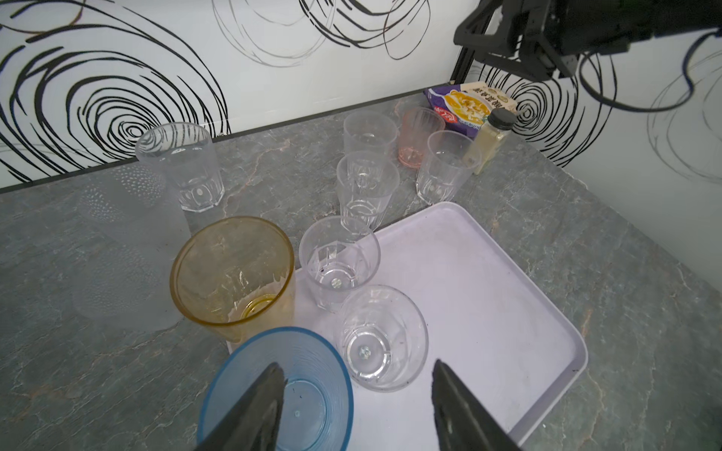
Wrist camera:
Need to know: does aligning with the tray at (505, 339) require a leftward move of the jaws? Reply YES or NO.
NO
how far forward along the gripper's pointing direction is the tray relative to the finger tips
approx. 0.166 metres
